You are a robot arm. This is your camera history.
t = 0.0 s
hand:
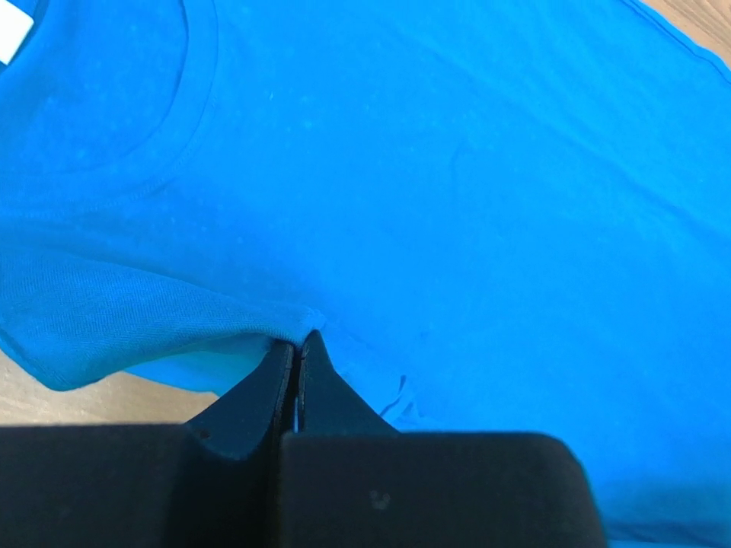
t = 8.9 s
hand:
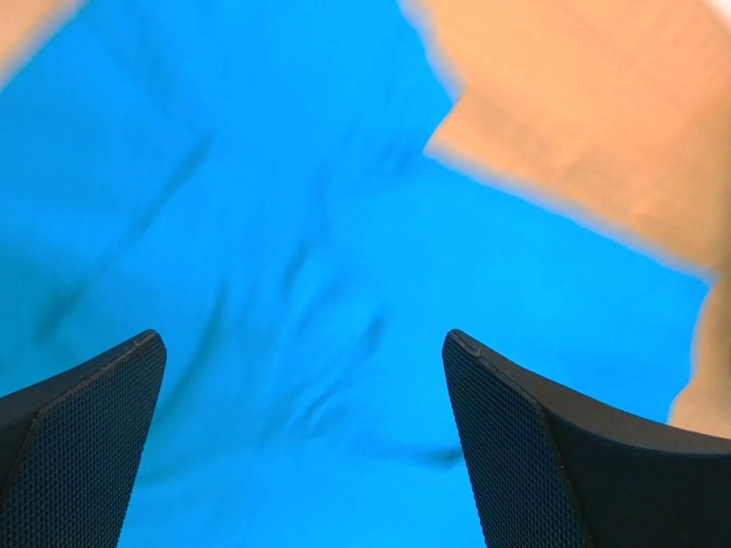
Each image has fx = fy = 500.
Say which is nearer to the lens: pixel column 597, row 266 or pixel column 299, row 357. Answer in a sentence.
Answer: Between pixel column 597, row 266 and pixel column 299, row 357, the lens is nearest to pixel column 299, row 357.
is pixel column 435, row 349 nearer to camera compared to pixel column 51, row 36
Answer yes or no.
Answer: no
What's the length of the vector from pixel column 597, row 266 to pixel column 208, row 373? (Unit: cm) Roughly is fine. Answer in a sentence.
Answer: The distance separating pixel column 597, row 266 and pixel column 208, row 373 is roughly 35 cm.
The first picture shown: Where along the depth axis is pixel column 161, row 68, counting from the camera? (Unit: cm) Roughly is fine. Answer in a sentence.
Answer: Seen from the camera, pixel column 161, row 68 lies at a depth of 25 cm.
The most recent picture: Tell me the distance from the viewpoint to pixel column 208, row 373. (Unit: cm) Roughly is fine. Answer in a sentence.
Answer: The range from the camera to pixel column 208, row 373 is 28 cm.
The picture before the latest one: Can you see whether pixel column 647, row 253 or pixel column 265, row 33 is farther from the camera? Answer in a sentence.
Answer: Measured from the camera, the farther of pixel column 647, row 253 and pixel column 265, row 33 is pixel column 647, row 253.
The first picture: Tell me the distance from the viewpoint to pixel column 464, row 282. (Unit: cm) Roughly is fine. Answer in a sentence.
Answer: The range from the camera to pixel column 464, row 282 is 32 cm.
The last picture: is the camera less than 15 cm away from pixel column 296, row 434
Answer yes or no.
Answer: no
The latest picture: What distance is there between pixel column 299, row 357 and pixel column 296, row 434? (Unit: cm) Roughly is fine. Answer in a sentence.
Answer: Between pixel column 299, row 357 and pixel column 296, row 434, the distance is 5 cm.
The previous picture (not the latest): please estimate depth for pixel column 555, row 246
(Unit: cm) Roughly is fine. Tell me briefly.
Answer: Pixel column 555, row 246 is at a depth of 34 cm.
